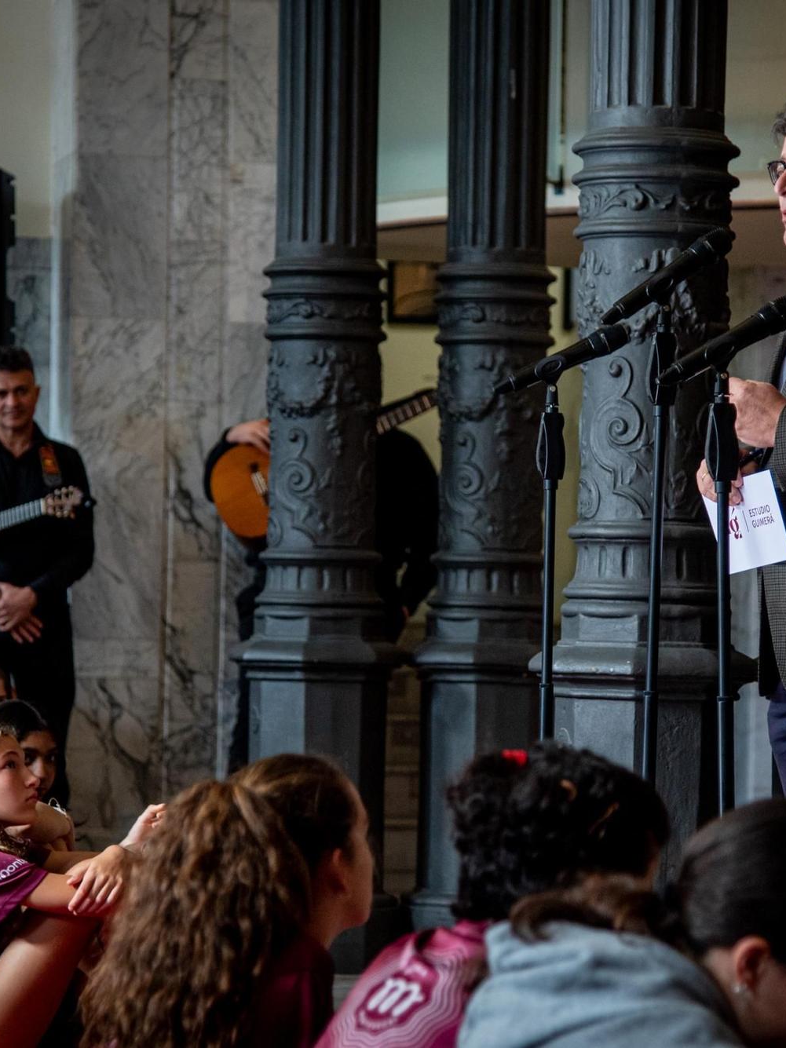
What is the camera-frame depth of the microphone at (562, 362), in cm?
766.0
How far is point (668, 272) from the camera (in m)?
7.207
